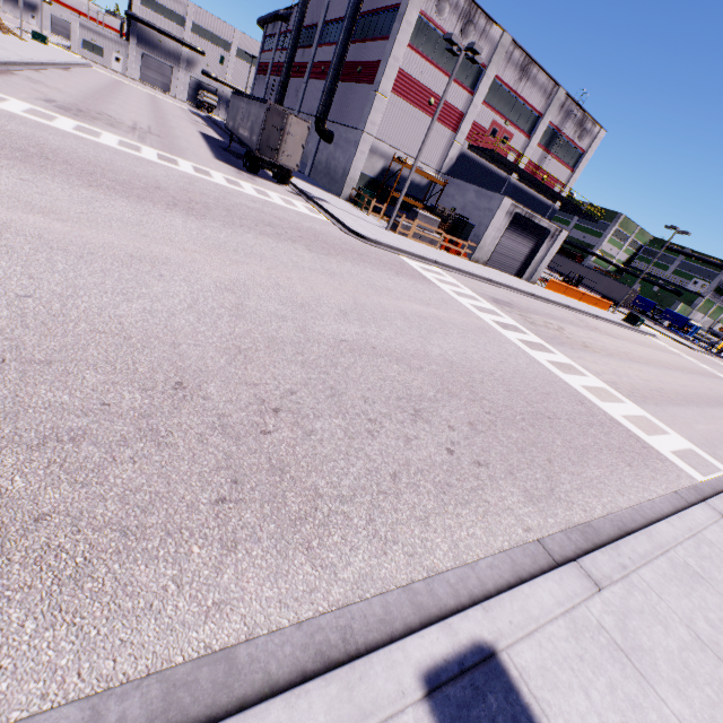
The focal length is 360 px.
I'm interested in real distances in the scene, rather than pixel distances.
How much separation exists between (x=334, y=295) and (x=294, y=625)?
25.1ft

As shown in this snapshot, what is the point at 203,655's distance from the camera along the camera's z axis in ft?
7.57

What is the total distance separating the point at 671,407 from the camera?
13930 millimetres

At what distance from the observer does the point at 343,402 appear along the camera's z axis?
5422 mm

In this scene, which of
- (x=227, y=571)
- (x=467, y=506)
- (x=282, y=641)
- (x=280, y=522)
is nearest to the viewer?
(x=282, y=641)

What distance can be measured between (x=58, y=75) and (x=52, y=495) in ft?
123

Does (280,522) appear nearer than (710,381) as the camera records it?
Yes

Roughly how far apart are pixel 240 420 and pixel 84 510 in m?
1.69

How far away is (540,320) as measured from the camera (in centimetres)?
1905

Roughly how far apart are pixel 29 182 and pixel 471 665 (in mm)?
11183

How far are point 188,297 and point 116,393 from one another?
110 inches

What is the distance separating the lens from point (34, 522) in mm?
2600

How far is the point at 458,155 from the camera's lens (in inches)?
1223

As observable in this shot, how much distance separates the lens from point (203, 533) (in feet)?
9.85

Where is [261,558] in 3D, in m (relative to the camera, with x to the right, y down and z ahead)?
(-0.83, 1.65, 3.02)

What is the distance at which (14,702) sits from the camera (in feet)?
6.22

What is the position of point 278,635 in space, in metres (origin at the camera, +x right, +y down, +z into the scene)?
(-0.58, 1.93, 2.54)

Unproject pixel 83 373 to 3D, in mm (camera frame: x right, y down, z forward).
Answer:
(-3024, 129, 3926)

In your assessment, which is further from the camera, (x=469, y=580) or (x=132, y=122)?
(x=132, y=122)

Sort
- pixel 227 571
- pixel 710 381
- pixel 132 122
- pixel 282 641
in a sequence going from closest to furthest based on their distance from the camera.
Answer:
1. pixel 282 641
2. pixel 227 571
3. pixel 132 122
4. pixel 710 381

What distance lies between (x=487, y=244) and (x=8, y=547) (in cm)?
2942

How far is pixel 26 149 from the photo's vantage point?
372 inches

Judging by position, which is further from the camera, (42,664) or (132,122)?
(132,122)
